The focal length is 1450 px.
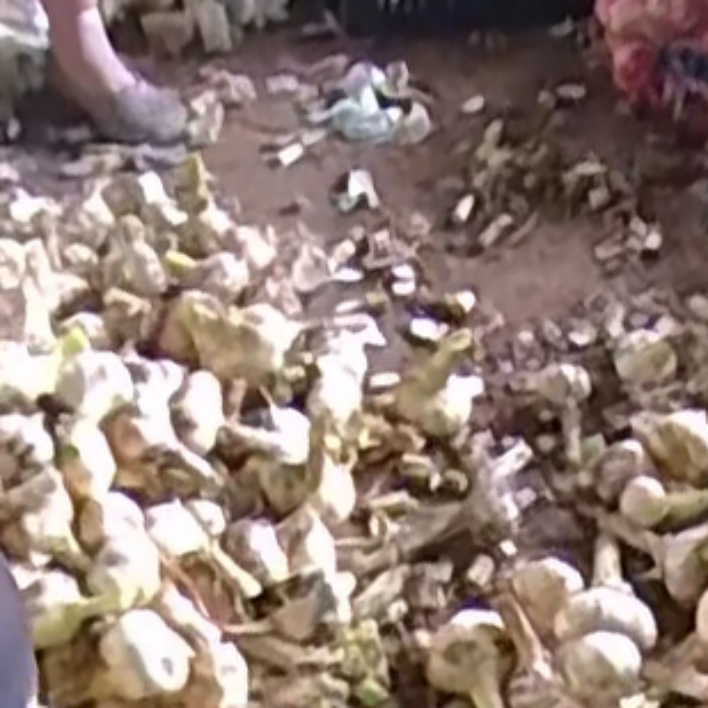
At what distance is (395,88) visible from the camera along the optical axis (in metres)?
1.647

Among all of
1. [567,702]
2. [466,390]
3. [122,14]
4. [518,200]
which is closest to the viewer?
[567,702]

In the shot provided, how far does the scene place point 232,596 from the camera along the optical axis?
96.9cm

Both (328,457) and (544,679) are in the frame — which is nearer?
(544,679)

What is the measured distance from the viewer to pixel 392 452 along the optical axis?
1143mm

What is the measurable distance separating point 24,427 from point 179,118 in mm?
674

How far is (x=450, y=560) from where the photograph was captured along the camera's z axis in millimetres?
1047

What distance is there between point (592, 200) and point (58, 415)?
0.690 m

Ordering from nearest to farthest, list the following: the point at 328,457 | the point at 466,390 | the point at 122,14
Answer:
the point at 328,457 → the point at 466,390 → the point at 122,14

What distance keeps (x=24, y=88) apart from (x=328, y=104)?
1.107ft

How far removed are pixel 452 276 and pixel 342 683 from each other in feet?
1.668

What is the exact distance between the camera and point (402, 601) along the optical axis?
3.346ft

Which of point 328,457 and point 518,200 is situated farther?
point 518,200

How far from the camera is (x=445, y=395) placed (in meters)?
1.154

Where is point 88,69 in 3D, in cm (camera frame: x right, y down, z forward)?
(-29.0, -31.1, 157.9)

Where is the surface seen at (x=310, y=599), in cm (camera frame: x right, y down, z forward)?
(-2.8, 16.1, 96.2)

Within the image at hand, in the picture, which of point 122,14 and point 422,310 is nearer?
point 422,310

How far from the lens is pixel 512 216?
1.442m

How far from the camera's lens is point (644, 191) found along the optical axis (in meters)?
1.483

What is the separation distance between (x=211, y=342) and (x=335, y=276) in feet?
0.760

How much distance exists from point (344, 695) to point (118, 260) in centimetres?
49.2

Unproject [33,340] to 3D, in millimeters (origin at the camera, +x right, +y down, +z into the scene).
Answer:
(-255, -11, 1160)

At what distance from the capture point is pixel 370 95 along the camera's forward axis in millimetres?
1642
